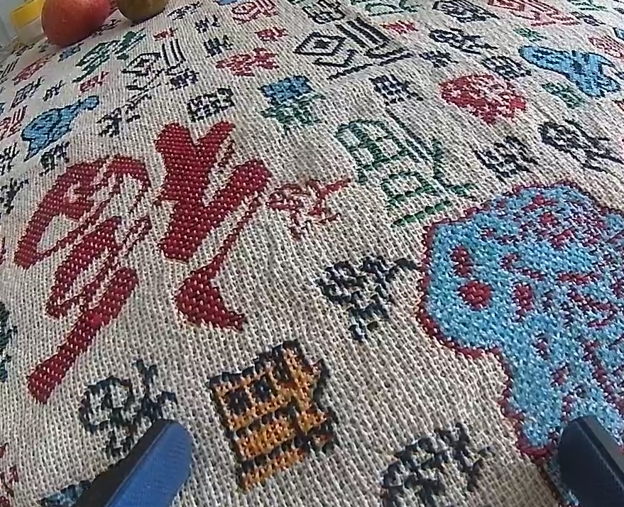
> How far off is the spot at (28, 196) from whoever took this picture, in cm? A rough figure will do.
19 centimeters.
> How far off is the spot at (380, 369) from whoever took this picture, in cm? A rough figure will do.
12 centimeters.
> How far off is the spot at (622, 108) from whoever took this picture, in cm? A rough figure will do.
18 centimeters.
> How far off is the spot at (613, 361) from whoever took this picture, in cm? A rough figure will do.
11 centimeters.
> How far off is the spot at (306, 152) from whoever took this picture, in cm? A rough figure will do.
18 centimeters.
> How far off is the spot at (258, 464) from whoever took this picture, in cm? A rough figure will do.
11 centimeters.
